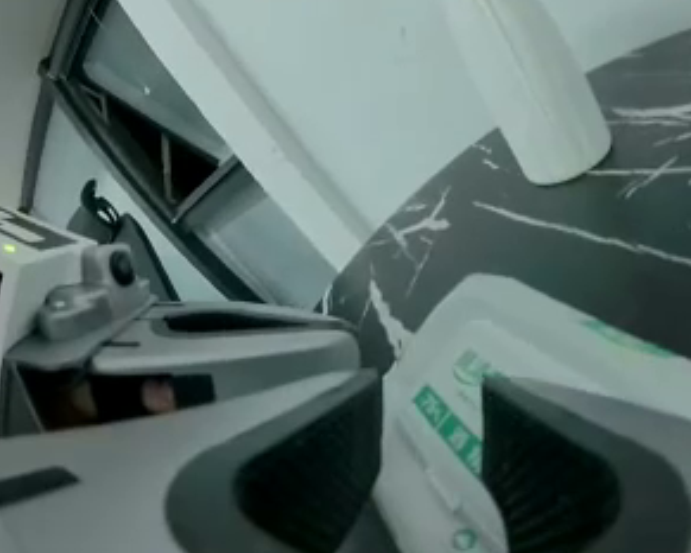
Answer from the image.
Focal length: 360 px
Pixel <466, 193> appears at a camera distance of 0.39 m.
From the viewpoint of this photo, pixel <414, 485> is 0.14 m away.
The 3D distance between pixel <305, 409> and pixel <466, 193> comes to 0.36 m.
Measured from the camera, pixel <457, 293> is 0.21 m away.
Between pixel <457, 293> and pixel <509, 480>, the distance is 0.12 m.
